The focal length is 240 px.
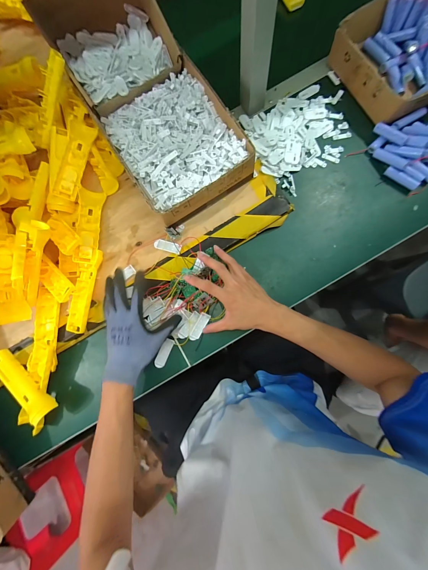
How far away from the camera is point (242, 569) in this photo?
0.654 feet

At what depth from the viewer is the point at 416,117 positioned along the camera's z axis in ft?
1.558

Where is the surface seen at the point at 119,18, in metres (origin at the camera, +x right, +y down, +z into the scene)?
(-0.196, -0.553, 0.494)

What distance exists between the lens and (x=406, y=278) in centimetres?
70.1

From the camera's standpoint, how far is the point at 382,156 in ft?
1.545

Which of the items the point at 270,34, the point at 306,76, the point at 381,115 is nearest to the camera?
the point at 270,34

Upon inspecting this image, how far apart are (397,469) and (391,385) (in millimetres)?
166

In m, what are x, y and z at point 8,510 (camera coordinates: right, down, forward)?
(-0.342, 0.376, 0.398)

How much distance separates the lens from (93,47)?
47.4cm

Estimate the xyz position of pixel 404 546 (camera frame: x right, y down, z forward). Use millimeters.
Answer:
(135, 185, 169)

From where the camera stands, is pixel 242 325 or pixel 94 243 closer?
pixel 242 325

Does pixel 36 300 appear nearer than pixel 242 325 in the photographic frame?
No

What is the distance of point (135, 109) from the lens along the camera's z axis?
48.1 centimetres

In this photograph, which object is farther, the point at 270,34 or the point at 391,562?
the point at 270,34

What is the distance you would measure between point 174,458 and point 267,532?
402 mm

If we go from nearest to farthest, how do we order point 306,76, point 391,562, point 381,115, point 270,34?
1. point 391,562
2. point 270,34
3. point 381,115
4. point 306,76

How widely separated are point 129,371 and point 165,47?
24.80 inches

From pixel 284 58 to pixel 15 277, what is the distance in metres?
0.830

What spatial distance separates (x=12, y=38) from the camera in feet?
2.019

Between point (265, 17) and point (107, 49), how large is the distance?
320mm

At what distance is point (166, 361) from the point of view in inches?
18.20

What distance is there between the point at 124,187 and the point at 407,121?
59.6 centimetres

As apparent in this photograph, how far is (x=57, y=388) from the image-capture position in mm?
475
